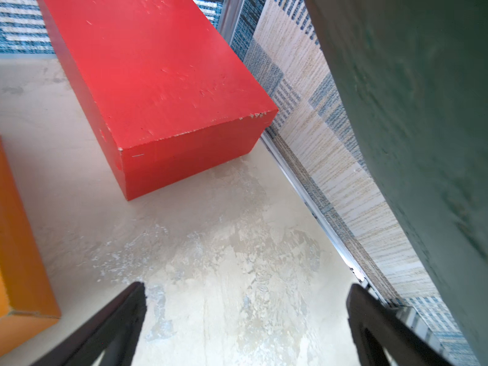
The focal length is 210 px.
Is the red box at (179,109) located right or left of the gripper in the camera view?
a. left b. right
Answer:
a
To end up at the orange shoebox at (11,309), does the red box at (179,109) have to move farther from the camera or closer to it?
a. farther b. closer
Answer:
b
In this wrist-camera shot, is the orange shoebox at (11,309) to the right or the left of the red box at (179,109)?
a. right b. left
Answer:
b
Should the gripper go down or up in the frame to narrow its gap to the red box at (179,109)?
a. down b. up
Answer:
b
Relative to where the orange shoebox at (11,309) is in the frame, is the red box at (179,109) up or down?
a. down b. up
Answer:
b
